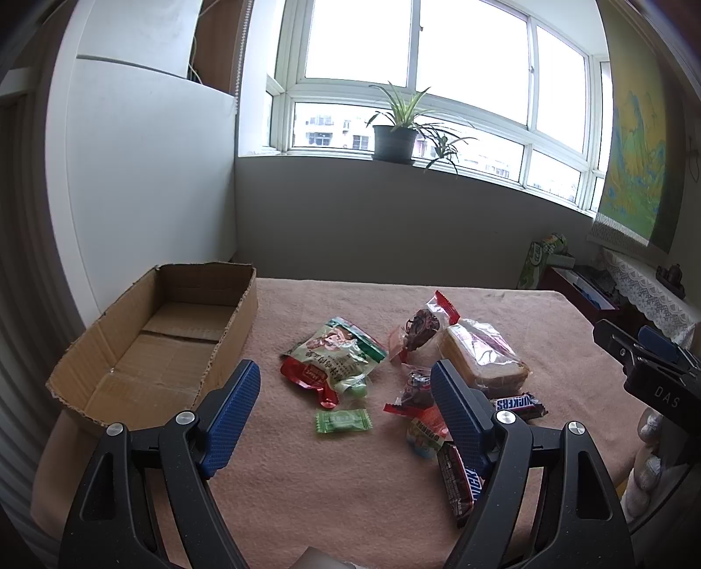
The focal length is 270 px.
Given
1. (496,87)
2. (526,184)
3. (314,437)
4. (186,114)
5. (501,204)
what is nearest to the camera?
(314,437)

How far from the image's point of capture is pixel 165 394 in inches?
8.20

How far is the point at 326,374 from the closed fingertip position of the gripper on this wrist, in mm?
128

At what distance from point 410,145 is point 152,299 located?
0.796 m

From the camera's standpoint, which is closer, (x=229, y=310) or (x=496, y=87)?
(x=229, y=310)

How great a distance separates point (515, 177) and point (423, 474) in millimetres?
1943

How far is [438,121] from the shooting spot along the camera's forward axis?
1309 mm

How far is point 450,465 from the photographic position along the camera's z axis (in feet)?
0.532

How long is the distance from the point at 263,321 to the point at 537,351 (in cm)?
39.0

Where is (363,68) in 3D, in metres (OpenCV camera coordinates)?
(0.103, -1.268, 1.146)

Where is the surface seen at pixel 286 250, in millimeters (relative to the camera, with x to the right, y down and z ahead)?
(-195, -133, 874)

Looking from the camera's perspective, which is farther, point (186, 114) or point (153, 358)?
point (186, 114)

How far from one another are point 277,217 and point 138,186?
0.519 meters

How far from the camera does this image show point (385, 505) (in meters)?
0.151

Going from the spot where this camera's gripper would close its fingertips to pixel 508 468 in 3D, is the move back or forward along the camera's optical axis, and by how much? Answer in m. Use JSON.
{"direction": "back", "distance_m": 0.083}

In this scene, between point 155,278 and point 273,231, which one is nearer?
point 155,278

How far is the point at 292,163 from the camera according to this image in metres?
0.741

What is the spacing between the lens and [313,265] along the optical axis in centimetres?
90.3

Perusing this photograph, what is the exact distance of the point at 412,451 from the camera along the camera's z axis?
0.195 metres

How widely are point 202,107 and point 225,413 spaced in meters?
0.662

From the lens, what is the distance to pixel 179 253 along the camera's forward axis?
19.25 inches

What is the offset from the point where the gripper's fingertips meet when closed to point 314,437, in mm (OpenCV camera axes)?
(-26, 89, 72)

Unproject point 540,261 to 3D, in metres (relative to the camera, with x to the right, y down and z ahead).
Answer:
(0.750, -0.112, 0.836)

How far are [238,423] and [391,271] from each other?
0.873m

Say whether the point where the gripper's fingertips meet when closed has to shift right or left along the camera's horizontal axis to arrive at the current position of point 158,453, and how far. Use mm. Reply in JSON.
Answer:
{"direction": "left", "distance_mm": 55}

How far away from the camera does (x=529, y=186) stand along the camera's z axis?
4.819ft

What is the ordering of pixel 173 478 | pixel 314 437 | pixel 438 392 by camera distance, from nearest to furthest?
pixel 173 478 → pixel 438 392 → pixel 314 437
